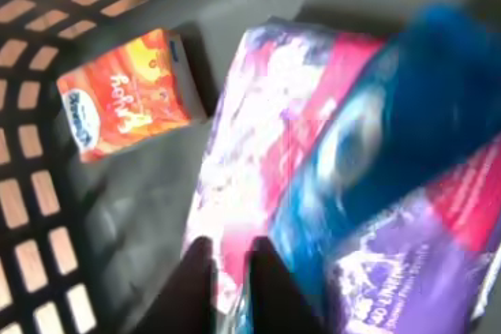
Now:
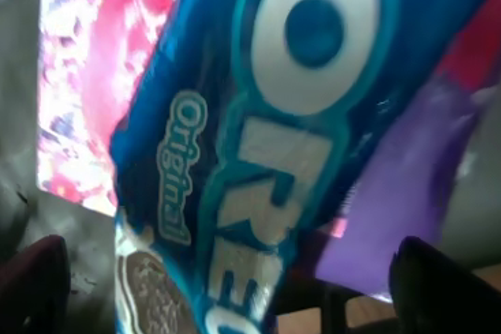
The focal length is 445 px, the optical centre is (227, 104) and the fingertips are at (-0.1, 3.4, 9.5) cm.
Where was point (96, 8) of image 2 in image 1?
[242, 174]
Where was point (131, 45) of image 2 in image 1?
[267, 202]
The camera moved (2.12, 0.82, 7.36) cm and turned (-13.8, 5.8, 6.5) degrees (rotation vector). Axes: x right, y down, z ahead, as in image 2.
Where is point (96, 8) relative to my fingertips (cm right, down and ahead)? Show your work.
Same point in image 1: (242, 174)
Lens distortion: small
Without the rotation = (242, 174) rotated by (13.8, -5.8, -6.5) degrees = (199, 67)
Shift in x = 199 − 96 = 103 px
Pixels from centre = 199 − 227 = -28 px
Depth = (focal length × move right − pixels from centre × move ahead) ÷ shift = (445 × 2.12 − (-28) × 7.36) ÷ 103 = (943.4 − (-206.08)) ÷ 103 = 1149.48 ÷ 103 = 11.2 cm
Right of the camera = (x − centre x) × depth ÷ focal length = (96 − 227) × 11.2 ÷ 445 = -3.3 cm
Down from the camera = (y − centre y) × depth ÷ focal length = (8 − 104) × 11.2 ÷ 445 = -2.4 cm
From the fingertips = (right, down, depth) − fingertips = (-3.3, -2.4, 11.2) − (-0.1, 3.4, 9.5) = (-3.2, -5.8, 1.7) cm
Would closing now pinch that exact spot? no
